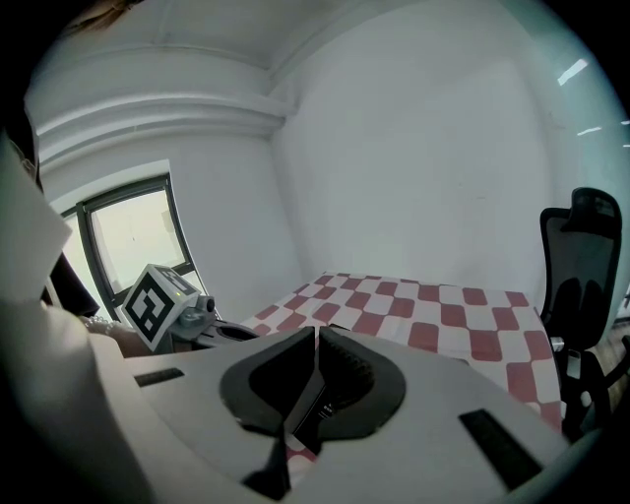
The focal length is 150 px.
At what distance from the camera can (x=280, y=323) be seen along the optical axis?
43.1cm

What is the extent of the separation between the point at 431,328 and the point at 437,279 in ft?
2.69

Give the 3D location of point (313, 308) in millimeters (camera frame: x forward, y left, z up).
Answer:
(471, 14, -184)

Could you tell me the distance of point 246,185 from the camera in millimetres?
1301

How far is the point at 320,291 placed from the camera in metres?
0.56

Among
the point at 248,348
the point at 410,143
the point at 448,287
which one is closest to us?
the point at 248,348

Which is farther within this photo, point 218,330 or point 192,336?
point 218,330

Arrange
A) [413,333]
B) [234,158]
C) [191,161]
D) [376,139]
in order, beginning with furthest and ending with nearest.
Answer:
[234,158], [191,161], [376,139], [413,333]

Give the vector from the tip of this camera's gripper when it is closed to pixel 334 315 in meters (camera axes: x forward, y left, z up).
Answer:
(0.308, -0.055, -0.131)

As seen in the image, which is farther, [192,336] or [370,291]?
[370,291]

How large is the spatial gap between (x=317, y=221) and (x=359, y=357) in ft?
4.52

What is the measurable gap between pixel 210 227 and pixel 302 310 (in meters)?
1.12

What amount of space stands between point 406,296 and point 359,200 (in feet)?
2.73

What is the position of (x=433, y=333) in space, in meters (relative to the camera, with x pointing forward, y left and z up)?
(0.260, -0.260, -0.181)

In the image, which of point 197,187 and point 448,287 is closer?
point 448,287

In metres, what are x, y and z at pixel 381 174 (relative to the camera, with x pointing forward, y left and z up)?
(0.880, -0.422, 0.516)

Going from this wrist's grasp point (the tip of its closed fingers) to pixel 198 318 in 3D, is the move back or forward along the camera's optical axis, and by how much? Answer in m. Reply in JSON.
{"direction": "forward", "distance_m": 0.029}

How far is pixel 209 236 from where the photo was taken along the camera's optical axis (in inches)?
42.73

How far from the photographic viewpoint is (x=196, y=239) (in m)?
1.01

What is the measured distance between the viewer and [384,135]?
0.76 metres

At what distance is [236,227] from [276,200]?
21.26 inches

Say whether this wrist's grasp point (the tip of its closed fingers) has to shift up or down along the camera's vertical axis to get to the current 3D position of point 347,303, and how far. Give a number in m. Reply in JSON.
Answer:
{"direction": "down", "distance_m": 0.109}

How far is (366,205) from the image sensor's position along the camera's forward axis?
1030mm

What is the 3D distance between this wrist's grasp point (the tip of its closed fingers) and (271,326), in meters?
0.39

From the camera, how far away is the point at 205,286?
1.06 m

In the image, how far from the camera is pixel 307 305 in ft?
1.62

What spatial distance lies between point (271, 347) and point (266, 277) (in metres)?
1.52
